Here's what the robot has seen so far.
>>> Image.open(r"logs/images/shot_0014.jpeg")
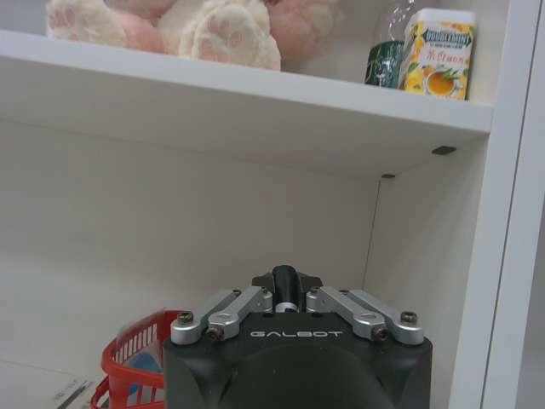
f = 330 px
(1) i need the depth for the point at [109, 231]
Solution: roughly 44.9 cm
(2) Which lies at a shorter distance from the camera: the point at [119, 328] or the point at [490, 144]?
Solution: the point at [490, 144]
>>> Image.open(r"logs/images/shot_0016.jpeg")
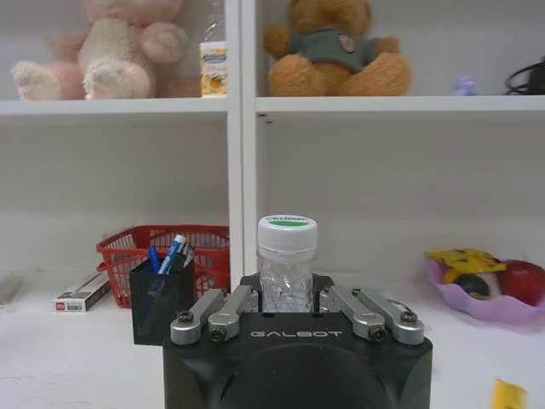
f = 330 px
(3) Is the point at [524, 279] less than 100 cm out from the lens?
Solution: yes
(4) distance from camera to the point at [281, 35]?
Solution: roughly 54.0 cm
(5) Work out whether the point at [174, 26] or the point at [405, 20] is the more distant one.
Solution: the point at [405, 20]
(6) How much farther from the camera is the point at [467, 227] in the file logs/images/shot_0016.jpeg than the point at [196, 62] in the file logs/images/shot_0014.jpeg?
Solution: 46.6 cm
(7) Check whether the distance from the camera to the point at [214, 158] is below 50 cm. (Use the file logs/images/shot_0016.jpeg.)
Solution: no
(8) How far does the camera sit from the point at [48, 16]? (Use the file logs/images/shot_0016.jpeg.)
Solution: roughly 66.1 cm
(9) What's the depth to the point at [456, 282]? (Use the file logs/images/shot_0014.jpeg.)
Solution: roughly 21.1 cm
